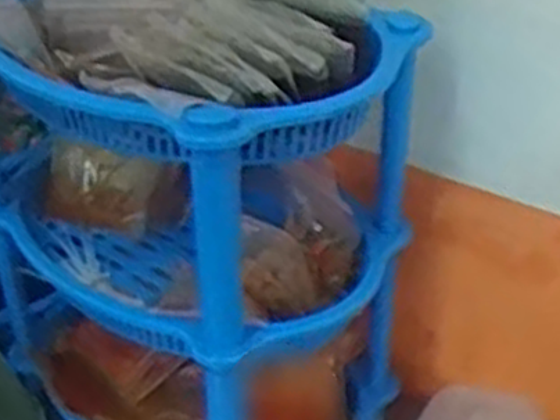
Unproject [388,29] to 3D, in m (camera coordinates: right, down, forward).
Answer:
(0.059, -0.099, 0.581)

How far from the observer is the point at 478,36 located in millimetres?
609

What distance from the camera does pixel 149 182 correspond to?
2.355 ft

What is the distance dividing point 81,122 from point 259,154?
116mm

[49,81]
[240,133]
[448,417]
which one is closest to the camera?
[240,133]

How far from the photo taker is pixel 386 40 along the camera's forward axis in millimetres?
580

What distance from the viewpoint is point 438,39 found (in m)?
0.62

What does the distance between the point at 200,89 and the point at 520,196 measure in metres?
0.23

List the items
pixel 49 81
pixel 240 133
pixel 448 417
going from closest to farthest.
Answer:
1. pixel 240 133
2. pixel 49 81
3. pixel 448 417

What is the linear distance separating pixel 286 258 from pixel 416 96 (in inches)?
5.02

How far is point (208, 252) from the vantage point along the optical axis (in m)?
0.54

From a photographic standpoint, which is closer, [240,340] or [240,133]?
[240,133]

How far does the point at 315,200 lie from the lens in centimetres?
63.3

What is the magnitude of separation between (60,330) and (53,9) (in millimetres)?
352

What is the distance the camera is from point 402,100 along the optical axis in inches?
23.96

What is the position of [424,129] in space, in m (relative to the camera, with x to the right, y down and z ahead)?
(0.090, -0.050, 0.655)

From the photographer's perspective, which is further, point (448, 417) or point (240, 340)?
point (448, 417)

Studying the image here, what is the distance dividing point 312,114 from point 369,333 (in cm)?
23.4

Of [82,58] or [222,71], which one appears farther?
[82,58]

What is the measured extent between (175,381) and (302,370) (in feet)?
0.40

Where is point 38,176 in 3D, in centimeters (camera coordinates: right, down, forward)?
(-17.8, -2.5, 74.2)

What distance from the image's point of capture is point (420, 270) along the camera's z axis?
720 mm

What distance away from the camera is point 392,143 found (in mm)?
625
